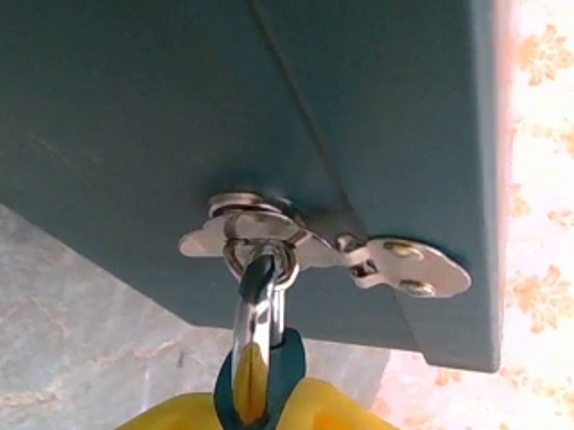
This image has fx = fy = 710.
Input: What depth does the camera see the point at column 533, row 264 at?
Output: ~63.4 centimeters
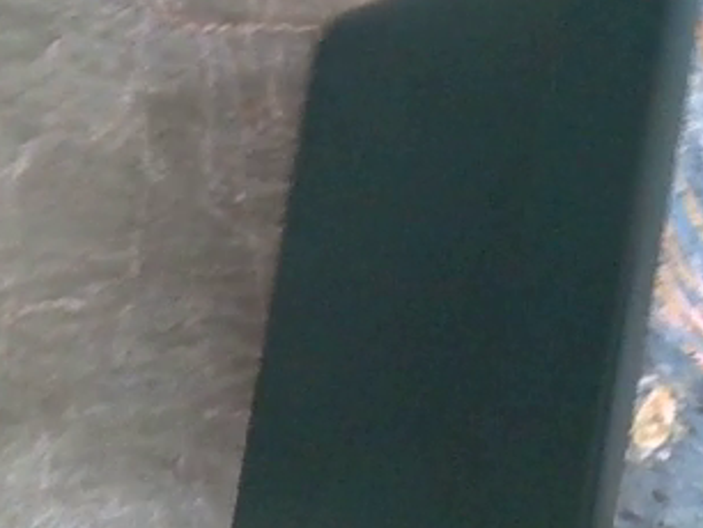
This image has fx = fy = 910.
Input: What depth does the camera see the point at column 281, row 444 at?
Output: ~12.5 centimeters
